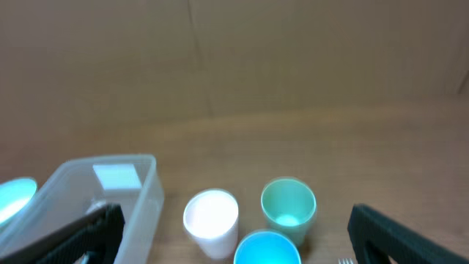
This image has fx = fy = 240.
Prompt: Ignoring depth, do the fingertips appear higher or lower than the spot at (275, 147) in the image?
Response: Lower

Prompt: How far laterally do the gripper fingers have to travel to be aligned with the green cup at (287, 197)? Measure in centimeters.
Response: Right: 8.6 centimeters

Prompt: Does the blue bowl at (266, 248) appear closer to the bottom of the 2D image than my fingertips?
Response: Yep

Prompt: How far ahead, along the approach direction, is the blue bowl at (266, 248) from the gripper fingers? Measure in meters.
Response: 0.148 meters

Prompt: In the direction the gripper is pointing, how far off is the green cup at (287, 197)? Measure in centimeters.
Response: 22.9 centimeters

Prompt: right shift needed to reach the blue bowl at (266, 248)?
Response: Yep

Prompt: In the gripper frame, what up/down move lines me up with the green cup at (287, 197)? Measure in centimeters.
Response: Down: 18.2 centimeters

